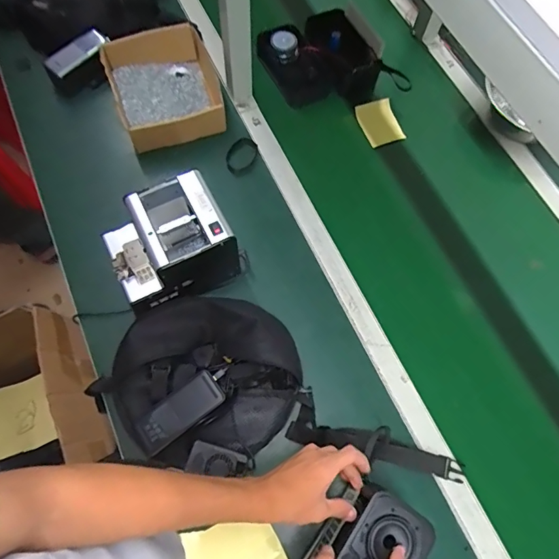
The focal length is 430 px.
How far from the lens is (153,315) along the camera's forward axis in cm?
65.5

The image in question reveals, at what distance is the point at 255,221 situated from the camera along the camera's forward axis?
2.521ft

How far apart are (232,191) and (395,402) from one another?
455 mm

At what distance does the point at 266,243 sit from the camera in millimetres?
756

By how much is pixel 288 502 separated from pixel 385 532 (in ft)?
0.415

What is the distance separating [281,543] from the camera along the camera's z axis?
1.913 feet

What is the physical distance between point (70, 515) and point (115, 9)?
87.5 cm

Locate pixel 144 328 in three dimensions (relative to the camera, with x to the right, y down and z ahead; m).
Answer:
(-0.200, 0.073, 0.640)

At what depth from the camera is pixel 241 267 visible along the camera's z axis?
0.698 metres

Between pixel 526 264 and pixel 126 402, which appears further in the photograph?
pixel 526 264

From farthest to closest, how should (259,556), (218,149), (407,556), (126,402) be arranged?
(218,149) → (126,402) → (259,556) → (407,556)

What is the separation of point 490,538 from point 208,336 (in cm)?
48.2

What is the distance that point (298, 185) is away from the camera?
0.776 meters

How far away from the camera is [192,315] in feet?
2.079

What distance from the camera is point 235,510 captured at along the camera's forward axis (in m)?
0.461

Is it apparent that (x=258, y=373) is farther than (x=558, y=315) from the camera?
No

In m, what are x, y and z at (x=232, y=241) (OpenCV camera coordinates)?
(-0.065, -0.053, 0.600)

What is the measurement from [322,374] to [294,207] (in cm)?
29.4

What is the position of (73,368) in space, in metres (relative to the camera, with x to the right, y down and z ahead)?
(-0.408, 0.176, 0.854)

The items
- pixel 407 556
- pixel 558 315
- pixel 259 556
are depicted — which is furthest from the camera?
pixel 558 315

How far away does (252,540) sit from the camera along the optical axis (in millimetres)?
587

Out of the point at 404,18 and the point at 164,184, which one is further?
the point at 404,18

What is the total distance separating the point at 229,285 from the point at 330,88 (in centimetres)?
44.6
